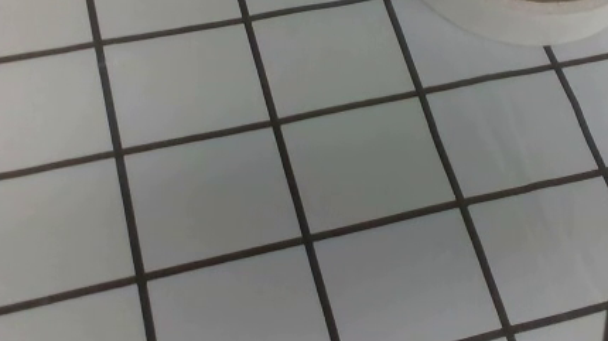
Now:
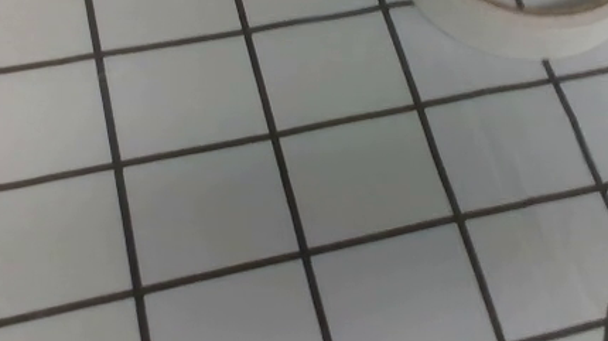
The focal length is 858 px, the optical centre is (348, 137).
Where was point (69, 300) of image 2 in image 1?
[72, 287]
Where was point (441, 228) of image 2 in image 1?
[444, 213]
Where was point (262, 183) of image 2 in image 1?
[264, 170]
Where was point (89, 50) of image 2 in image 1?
[89, 39]
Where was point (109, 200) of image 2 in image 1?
[111, 187]
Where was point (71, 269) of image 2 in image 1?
[73, 256]
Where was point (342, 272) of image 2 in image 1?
[346, 258]
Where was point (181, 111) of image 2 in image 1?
[182, 98]
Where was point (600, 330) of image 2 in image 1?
[602, 318]
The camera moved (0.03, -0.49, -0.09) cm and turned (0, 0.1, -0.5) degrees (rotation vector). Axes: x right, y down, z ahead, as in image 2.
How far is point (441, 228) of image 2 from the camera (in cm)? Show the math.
Same point in image 1: (444, 213)
Lens distortion: small
Corrected for the turn = (444, 213) rotated by (0, -0.1, 0.5) degrees = (442, 214)
Shift in y = 214 − 228 = -14 px
Pixels from centre = 214 − 137 = 77 px
Depth = (focal length × move down − pixels from centre × move ahead) ÷ shift = (858 × (-0.49) − 77 × (-0.09)) ÷ (-14) = (-420.42 − (-6.93)) ÷ (-14) = -413.49 ÷ (-14) = 29.5 cm
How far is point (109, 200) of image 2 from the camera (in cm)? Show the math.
Same point in image 1: (111, 187)
Lens distortion: small
Corrected for the turn = (111, 187) rotated by (0, -0.1, 0.5) degrees = (109, 185)
Shift in y = 185 − 200 = -15 px
Pixels from centre = 185 − 137 = 48 px
Depth = (focal length × move down − pixels from centre × move ahead) ÷ shift = (858 × (-0.49) − 48 × (-0.09)) ÷ (-15) = (-420.42 − (-4.32)) ÷ (-15) = -416.1 ÷ (-15) = 27.7 cm
